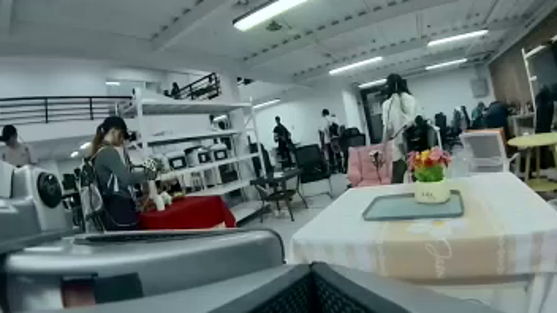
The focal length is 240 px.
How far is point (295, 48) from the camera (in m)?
4.041
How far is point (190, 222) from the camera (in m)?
1.799
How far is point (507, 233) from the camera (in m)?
0.476
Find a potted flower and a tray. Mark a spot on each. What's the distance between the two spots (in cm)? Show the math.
Potted flower: pixel (431, 165), depth: about 80.1 cm
Tray: pixel (393, 207), depth: about 84.3 cm
Gap in the image plane: about 20.3 cm
Depth gap = 84.3 - 80.1 = 4.2 cm
Straight-line distance = sqrt(gap in the image plane^2 + depth gap^2) = sqrt(20.3^2 + 4.2^2) = 20.7 cm
